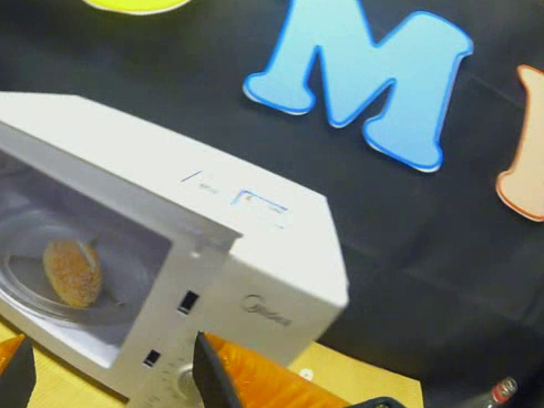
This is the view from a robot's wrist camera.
- i need the depth for the white microwave @ 260,276
Report lengths in inches. Tell me briefly.
- 8.3 inches, roughly.
- Which has the lower depth value, the point at 286,313 or the point at 7,333? Answer in a sentence.
- The point at 286,313 is in front.
- What's the depth to the point at 0,58 (inches)? Answer in a sentence.
- It's roughly 18.4 inches from the lens.
